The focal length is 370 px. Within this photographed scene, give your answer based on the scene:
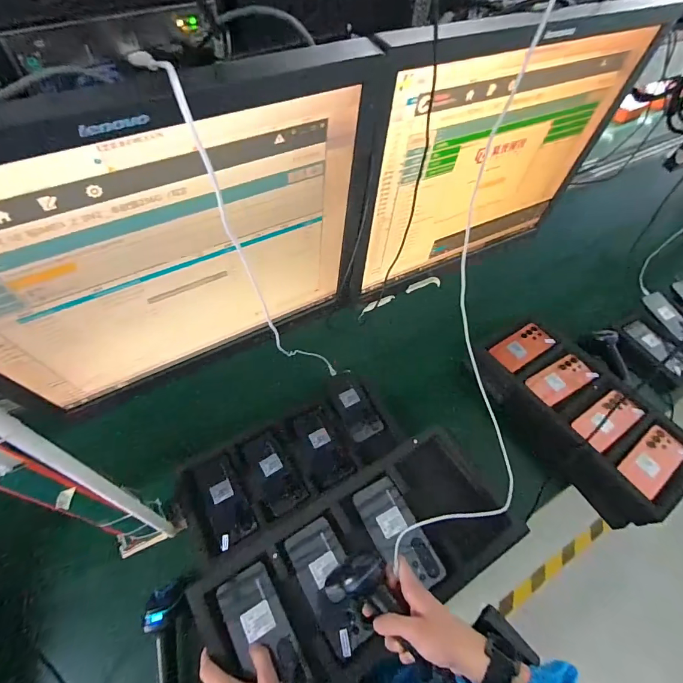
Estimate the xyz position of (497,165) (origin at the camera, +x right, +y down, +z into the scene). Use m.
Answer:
(0.189, -0.213, 0.449)

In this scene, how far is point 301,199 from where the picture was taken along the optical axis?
0.339 m

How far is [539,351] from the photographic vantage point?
0.920 meters

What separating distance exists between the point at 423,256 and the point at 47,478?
1.828ft

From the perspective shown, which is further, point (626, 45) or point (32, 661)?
point (32, 661)

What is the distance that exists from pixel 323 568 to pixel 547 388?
2.124 feet

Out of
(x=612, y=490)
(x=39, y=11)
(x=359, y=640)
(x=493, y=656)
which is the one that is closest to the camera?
(x=39, y=11)

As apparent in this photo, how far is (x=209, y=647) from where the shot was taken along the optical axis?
1.665 feet

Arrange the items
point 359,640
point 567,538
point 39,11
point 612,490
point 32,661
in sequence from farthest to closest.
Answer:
point 567,538
point 612,490
point 32,661
point 359,640
point 39,11

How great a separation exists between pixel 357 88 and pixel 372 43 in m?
0.030

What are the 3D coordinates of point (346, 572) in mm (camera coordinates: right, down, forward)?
(7, 302, 485)

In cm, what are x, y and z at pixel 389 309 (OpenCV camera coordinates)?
(11.8, -7.8, 90.4)

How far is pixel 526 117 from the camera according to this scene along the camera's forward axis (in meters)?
0.402

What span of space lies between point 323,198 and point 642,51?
0.409 meters

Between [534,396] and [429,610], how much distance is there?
0.578 meters

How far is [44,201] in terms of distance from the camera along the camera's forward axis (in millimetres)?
229

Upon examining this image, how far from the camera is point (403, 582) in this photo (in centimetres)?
47.1

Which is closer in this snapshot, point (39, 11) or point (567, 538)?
point (39, 11)

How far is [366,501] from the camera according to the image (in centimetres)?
61.6

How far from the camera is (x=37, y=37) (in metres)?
0.254

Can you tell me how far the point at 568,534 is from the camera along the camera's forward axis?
51.90 inches

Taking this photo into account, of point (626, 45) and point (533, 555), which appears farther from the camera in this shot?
point (533, 555)

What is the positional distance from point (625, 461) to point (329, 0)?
0.933 meters
